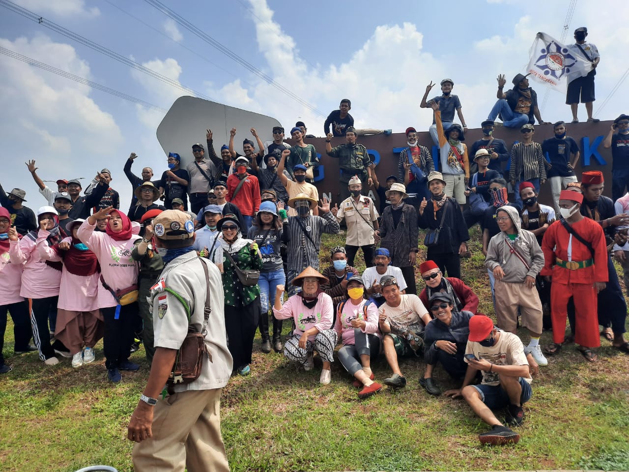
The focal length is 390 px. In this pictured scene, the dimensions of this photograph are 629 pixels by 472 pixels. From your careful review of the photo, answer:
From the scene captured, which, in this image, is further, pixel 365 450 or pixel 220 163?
pixel 220 163

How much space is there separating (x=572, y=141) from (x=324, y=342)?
8.37 metres

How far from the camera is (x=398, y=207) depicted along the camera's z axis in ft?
22.2

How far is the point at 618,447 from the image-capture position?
131 inches

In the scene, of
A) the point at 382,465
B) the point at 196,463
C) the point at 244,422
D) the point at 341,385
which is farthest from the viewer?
the point at 341,385

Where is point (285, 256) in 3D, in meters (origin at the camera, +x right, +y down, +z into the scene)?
(-0.51, 0.37, 6.80)

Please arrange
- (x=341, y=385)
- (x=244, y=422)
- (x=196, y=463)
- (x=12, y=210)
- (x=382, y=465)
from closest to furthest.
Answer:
(x=196, y=463) < (x=382, y=465) < (x=244, y=422) < (x=341, y=385) < (x=12, y=210)

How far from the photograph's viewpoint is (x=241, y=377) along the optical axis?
4.99 meters

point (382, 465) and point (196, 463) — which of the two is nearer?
point (196, 463)

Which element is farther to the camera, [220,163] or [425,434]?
[220,163]

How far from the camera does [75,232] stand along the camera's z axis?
5395 mm

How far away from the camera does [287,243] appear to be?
6.45m

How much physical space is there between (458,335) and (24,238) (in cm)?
613

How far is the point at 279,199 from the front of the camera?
8.14 metres

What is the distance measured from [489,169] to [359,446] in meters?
6.49

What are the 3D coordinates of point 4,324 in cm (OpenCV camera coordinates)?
(-438, 126, 545)

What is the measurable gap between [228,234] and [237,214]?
1.34 metres

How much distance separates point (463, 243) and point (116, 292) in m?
5.36

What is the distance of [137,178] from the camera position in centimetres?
856

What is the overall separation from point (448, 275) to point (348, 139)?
3.99m

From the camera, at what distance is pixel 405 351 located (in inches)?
205

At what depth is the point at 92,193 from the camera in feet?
25.5

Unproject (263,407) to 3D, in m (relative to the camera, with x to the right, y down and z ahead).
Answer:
(-0.57, 1.91, 4.29)
